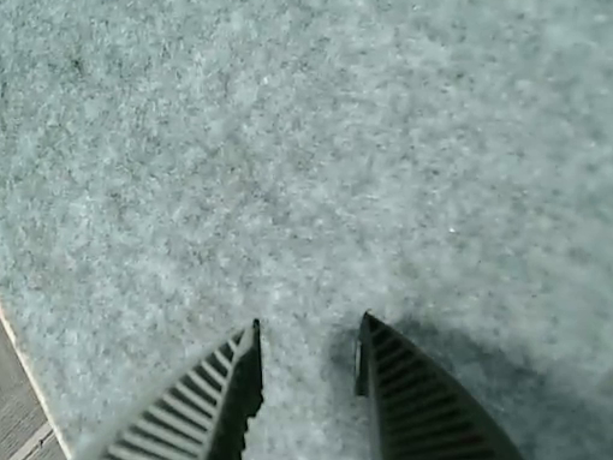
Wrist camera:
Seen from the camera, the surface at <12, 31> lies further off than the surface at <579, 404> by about 3.9 inches.
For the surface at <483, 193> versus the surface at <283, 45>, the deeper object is the surface at <283, 45>.
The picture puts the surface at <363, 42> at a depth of 5.8 inches.
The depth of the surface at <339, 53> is 5.9 inches.
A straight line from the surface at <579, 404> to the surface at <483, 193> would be 1.9 inches long.
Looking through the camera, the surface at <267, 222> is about 5.8 inches away.
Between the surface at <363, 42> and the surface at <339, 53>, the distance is 0.3 inches.
